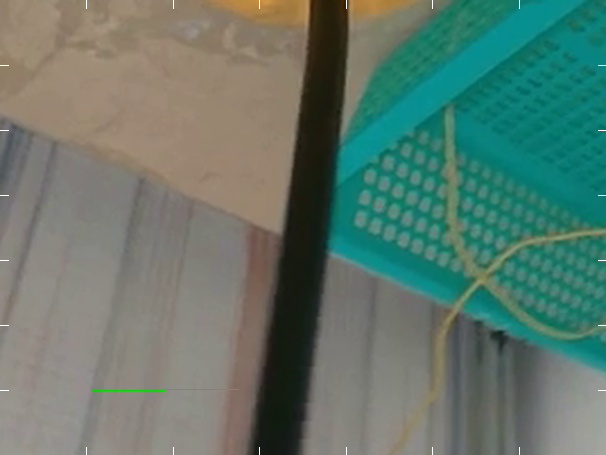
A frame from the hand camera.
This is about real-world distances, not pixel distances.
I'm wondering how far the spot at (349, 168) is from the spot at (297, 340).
38.1 centimeters
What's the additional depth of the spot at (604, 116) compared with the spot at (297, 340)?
47.6 centimeters
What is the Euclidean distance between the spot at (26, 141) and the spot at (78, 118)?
10.7 centimeters
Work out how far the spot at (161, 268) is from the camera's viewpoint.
70.8 centimeters
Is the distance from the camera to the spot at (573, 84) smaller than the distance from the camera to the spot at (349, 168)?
no
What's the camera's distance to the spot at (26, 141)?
68.8 centimeters
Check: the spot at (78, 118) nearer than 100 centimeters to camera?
yes
